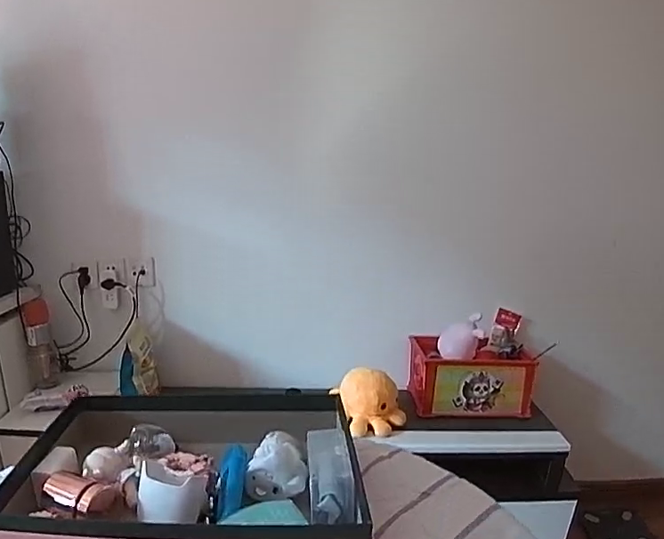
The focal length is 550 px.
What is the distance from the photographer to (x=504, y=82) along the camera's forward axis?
152.3 cm

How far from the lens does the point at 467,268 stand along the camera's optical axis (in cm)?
157.5

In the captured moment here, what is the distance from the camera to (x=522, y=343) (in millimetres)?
1612

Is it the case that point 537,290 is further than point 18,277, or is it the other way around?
point 537,290

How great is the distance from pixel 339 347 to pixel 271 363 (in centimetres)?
20.2

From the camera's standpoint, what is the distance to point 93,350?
4.951ft

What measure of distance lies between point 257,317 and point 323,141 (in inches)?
20.97

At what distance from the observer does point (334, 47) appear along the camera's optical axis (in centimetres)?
148.4

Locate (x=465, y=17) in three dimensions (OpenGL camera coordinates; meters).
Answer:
(0.432, 0.762, -1.496)

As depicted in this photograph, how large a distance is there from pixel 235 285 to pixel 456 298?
638 millimetres

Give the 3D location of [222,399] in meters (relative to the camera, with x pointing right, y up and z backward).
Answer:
(-0.111, -0.132, -0.540)

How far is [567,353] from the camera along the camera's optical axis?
1627 mm

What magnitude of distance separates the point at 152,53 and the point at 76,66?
9.05 inches

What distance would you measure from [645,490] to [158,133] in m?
2.027

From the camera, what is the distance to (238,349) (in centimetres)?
156.0

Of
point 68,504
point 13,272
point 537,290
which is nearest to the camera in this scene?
point 68,504

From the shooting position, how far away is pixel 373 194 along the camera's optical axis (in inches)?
60.40

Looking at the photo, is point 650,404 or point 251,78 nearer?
point 251,78

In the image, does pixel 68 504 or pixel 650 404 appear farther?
pixel 650 404

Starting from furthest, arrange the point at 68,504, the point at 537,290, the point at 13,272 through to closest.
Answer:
the point at 537,290, the point at 13,272, the point at 68,504

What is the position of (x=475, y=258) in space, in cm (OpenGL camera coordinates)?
(42.0, 4.7, -157.3)

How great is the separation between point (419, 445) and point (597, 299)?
2.676 feet

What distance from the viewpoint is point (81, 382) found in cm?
140.7
